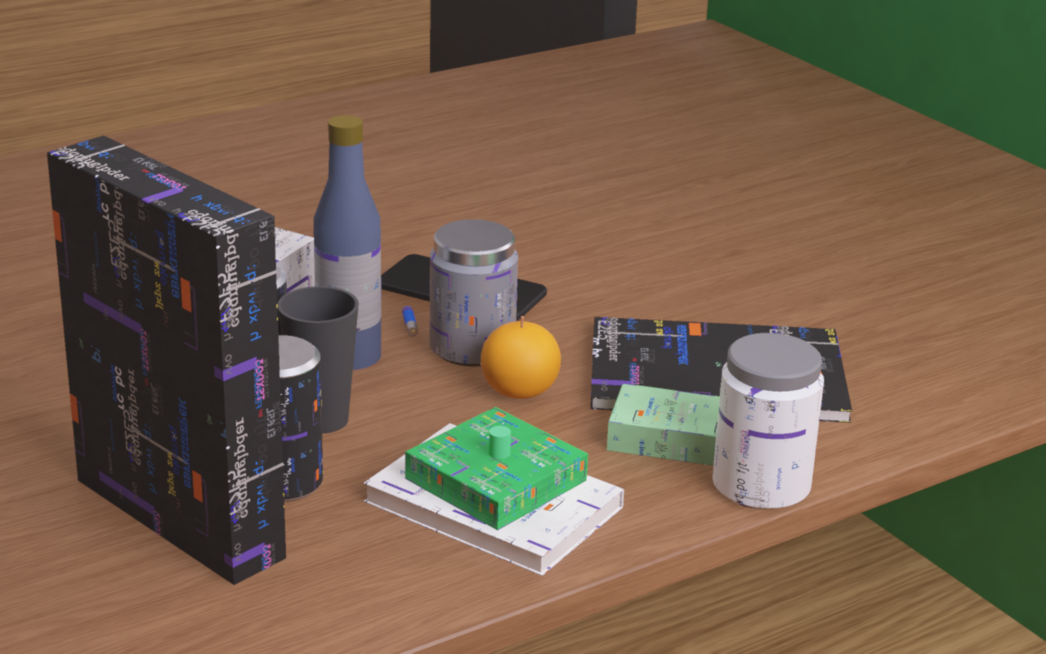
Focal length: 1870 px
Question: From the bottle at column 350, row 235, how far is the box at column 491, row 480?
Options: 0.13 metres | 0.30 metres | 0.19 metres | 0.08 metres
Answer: 0.30 metres

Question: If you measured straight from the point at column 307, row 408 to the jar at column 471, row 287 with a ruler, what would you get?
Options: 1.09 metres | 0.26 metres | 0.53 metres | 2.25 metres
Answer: 0.26 metres

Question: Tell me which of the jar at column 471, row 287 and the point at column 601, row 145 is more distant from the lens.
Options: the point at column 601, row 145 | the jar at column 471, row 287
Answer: the point at column 601, row 145

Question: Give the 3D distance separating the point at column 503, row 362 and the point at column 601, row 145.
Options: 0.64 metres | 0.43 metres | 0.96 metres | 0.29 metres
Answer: 0.64 metres

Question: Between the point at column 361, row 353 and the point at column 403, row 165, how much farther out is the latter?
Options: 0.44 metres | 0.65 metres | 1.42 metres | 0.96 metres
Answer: 0.44 metres

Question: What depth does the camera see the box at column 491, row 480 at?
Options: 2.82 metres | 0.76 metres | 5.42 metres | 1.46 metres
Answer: 1.46 metres

